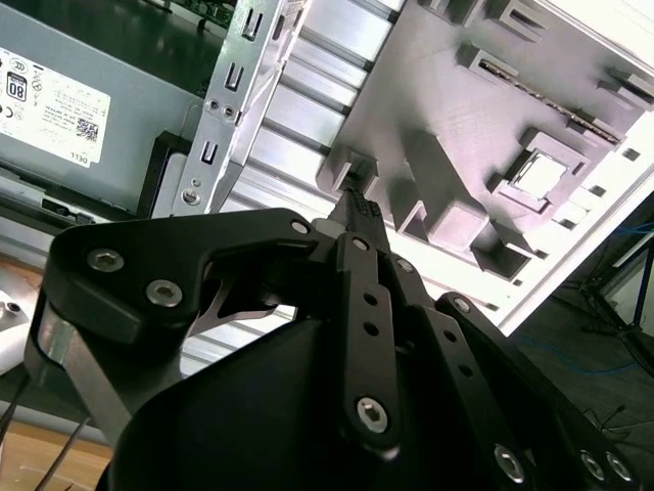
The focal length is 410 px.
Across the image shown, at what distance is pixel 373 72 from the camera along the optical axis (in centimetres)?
32.4

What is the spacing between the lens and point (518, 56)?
0.31 metres

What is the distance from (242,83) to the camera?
0.566 feet

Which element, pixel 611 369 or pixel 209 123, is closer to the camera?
pixel 209 123

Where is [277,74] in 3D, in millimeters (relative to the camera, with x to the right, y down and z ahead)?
(-39, -137, 326)

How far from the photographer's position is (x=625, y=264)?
1.30 meters

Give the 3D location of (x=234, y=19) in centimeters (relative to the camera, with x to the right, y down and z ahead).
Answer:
(-3.7, -8.9, 16.0)

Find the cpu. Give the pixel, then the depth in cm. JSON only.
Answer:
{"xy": [539, 174], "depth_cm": 35.0}

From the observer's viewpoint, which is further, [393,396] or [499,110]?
[499,110]

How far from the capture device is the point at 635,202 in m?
0.38

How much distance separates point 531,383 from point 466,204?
15.0 cm

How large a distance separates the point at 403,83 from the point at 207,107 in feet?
0.66

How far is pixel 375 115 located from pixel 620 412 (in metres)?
2.21

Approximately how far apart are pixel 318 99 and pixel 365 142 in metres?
0.05

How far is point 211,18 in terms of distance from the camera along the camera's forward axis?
0.981 feet

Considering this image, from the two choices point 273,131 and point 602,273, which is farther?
point 602,273

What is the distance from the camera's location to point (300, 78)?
334 millimetres

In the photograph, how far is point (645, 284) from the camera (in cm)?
114.9
